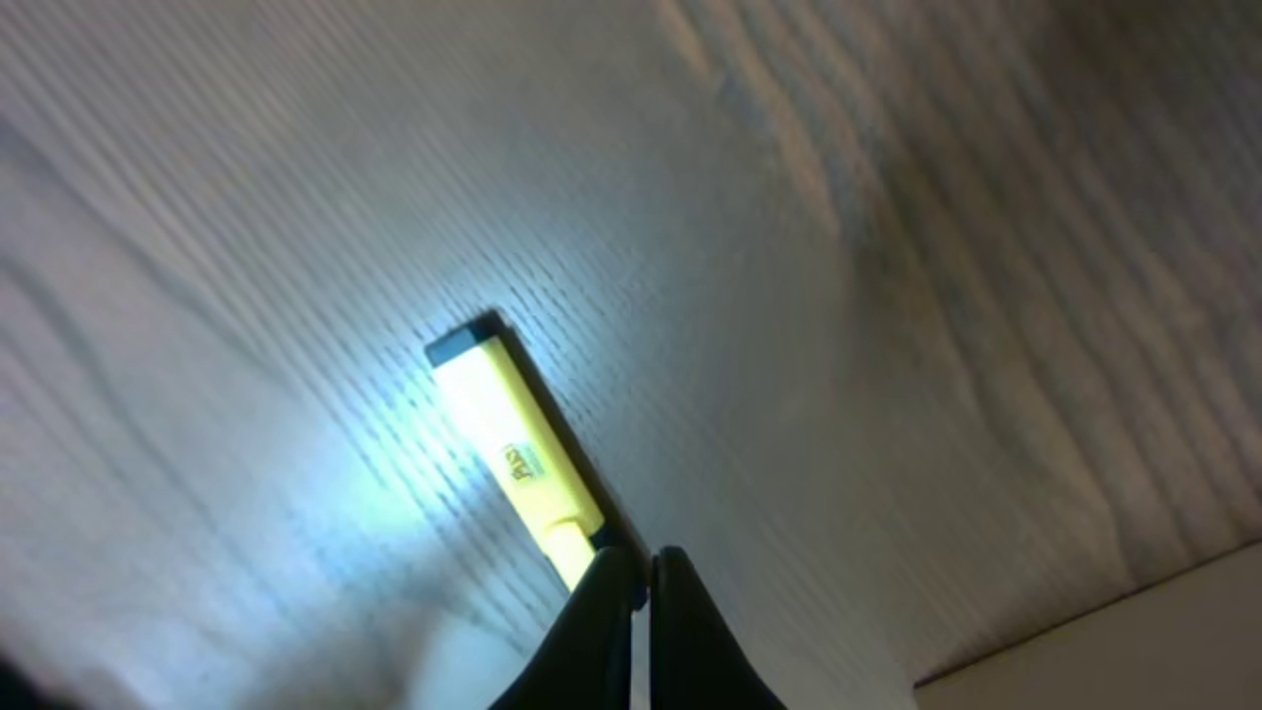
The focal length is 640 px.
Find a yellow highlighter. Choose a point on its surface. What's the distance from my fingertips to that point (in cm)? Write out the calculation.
Where the fingertips would meet: at (630, 582), depth ≈ 9.5 cm
Yellow highlighter: at (497, 413), depth ≈ 21.1 cm
Forward = object depth − fingertip depth = 21.1 − 9.5 = 11.6 cm
Right of the fingertips ≈ -4.5 cm
Down from the fingertips ≈ -1.5 cm
Straight-line distance = √(forward² + right² + down²) = √(11.6² + (-4.5)² + (-1.5)²) = 12.5 cm
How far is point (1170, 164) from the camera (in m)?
0.184
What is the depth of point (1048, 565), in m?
0.215
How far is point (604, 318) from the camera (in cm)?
21.4
